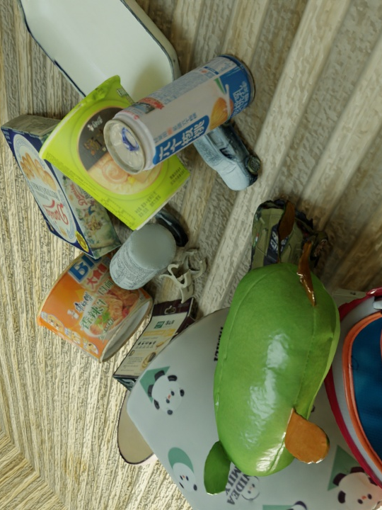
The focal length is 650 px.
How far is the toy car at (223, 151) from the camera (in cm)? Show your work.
Edges: (211, 131), (249, 186)
Actual size ≈ 6.5 cm
Size in the image = √((249 − 211)² + (186 − 131)²) = 67 px
Distance = focal length × actual size / size in the image = 650 × 6.5 / 67 = 63.1 cm
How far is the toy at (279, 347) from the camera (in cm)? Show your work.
Edges: (290, 202), (260, 477)
Actual size ≈ 23.2 cm
Size in the image = √((290 − 260)² + (477 − 202)²) = 277 px
Distance = focal length × actual size / size in the image = 650 × 23.2 / 277 = 54.4 cm
